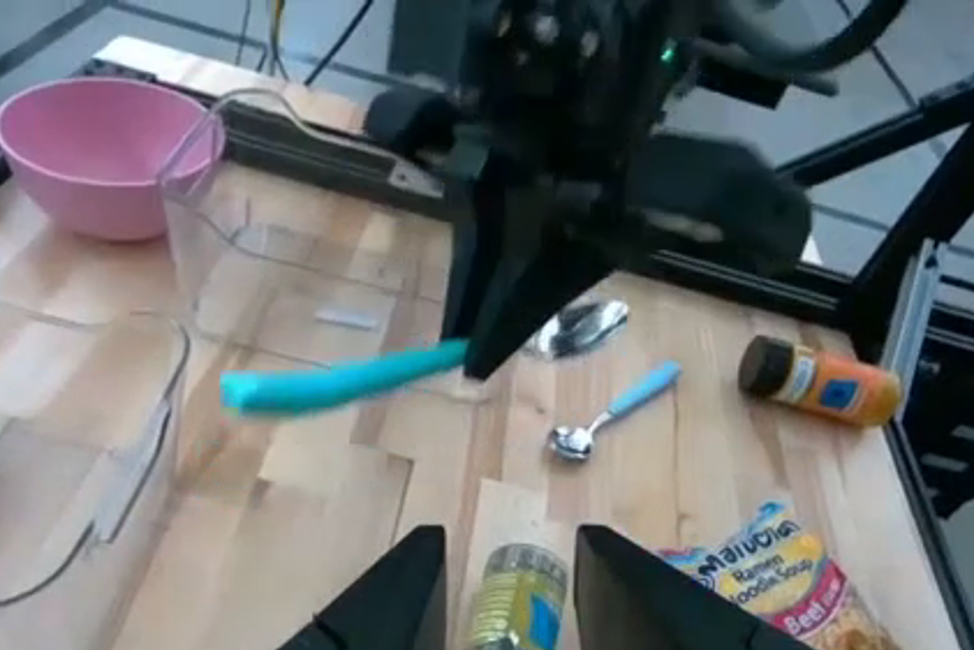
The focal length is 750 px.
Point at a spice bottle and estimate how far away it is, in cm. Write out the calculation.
Pixel: (824, 382)
Edge pixels: (743, 360), (899, 404)
Span in the image = sqrt((899 - 743)**2 + (404 - 360)**2) = 162 px
Actual span ~ 12.3 cm
Depth = focal length * actual span / span in the image = 750 * 12.3 / 162 = 56.9 cm
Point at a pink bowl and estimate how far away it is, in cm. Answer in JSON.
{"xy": [89, 130], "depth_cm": 56.9}
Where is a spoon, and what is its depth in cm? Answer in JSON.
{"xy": [567, 438], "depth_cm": 50.7}
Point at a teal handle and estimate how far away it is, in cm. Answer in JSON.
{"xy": [660, 380], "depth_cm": 57.0}
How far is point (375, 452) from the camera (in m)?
0.47
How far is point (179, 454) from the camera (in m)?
0.44
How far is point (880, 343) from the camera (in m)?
0.66
